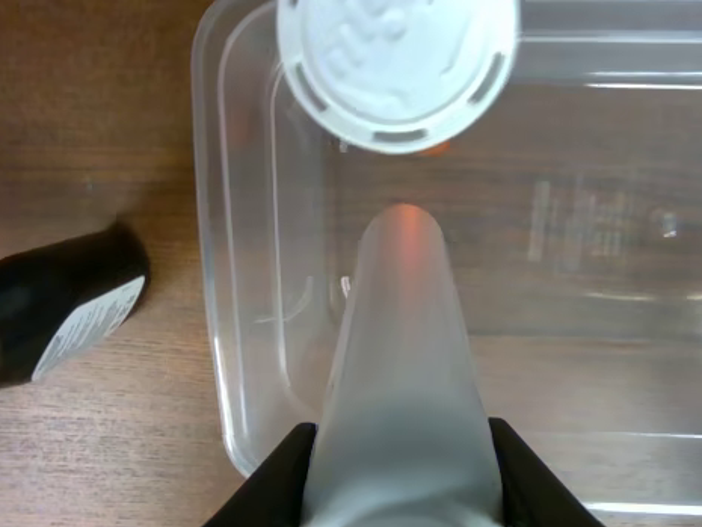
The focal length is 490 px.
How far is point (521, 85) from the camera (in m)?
0.202
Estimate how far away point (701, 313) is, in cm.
22.3
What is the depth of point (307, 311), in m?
0.229
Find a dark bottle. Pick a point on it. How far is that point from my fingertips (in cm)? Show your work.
Where the fingertips would meet: pixel (401, 446), depth ≈ 9.5 cm
Dark bottle: pixel (53, 296), depth ≈ 16.8 cm
Forward = object depth − fingertip depth = 16.8 − 9.5 = 7.3 cm
Right of the fingertips ≈ -12.1 cm
Down from the fingertips ≈ -2.6 cm
Distance = √(forward² + right² + down²) = √(7.3² + (-12.1)² + (-2.6)²) = 14.4 cm
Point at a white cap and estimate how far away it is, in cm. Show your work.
Position in the image: (396, 65)
Edge pixels: (286, 77), (508, 77)
Span in pixels = 508 − 286 = 222 px
Real span ≈ 3.1 cm
Distance = focal length × real span ÷ span in pixels = 490 × 3.1 ÷ 222 = 6.8 cm
